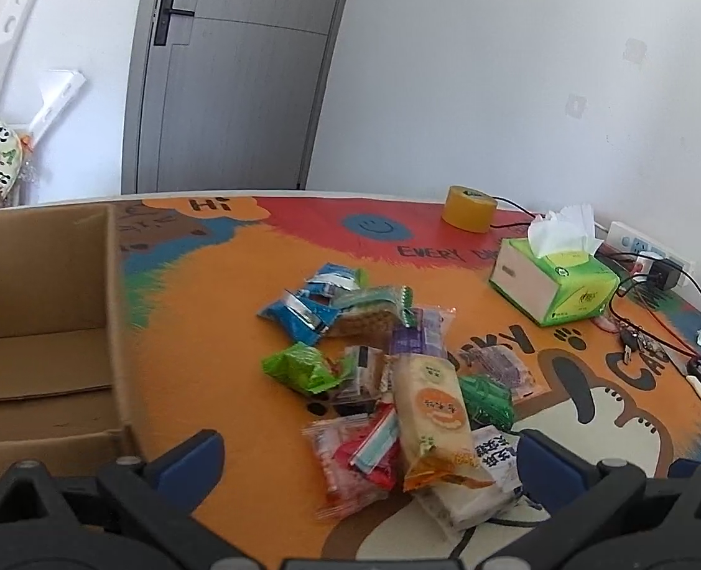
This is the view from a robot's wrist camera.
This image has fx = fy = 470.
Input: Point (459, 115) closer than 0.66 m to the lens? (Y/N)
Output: N
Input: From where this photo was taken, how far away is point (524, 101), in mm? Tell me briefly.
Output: Measured from the camera, point (524, 101) is 1038 mm away.
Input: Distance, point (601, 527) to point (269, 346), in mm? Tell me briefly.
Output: The estimated distance from point (269, 346) to point (601, 527) is 301 mm.
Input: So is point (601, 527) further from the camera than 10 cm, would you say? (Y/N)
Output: N
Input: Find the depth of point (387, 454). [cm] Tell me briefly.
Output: The camera is separated from point (387, 454) by 23.1 cm.
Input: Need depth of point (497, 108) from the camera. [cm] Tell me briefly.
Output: Along the camera's viewing axis, point (497, 108) is 112.1 cm out.
